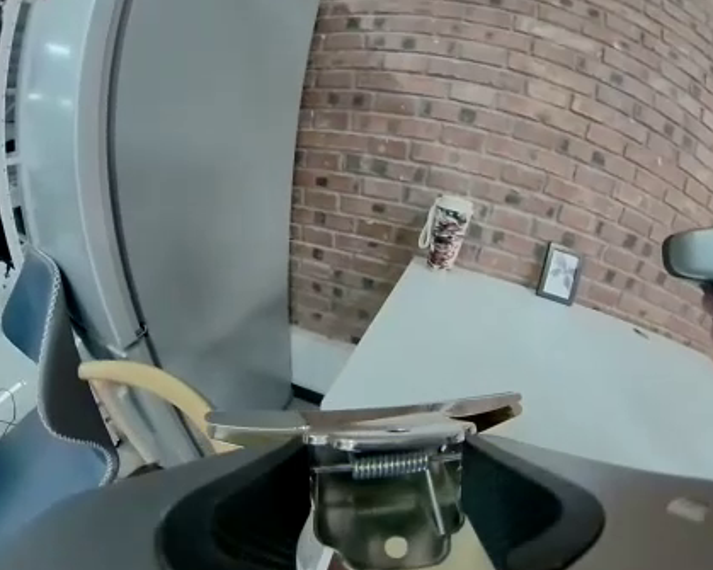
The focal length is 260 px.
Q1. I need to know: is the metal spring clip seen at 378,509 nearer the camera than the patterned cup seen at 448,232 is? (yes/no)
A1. yes

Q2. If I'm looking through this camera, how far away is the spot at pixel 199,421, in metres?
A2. approx. 0.262 metres

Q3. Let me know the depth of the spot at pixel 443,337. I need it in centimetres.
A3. approx. 38.0 centimetres

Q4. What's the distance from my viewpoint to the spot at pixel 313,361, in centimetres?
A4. approx. 101.3 centimetres

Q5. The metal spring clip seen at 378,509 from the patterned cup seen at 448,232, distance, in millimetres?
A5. approx. 587 millimetres

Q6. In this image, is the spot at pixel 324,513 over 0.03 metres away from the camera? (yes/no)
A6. yes

